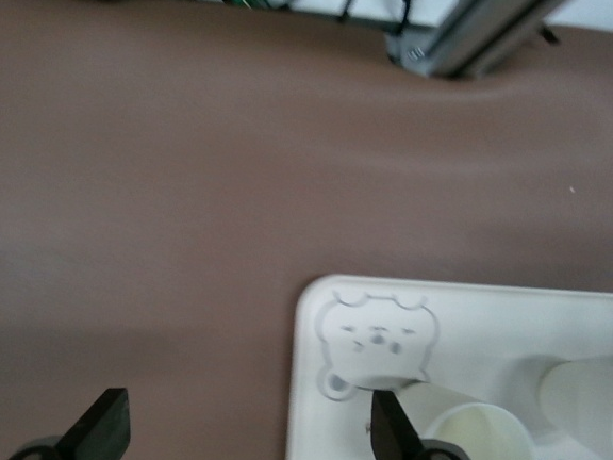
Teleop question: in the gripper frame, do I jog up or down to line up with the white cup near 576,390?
down
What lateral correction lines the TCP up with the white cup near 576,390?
24.3 cm to the right
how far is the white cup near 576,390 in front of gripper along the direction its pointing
14.9 cm
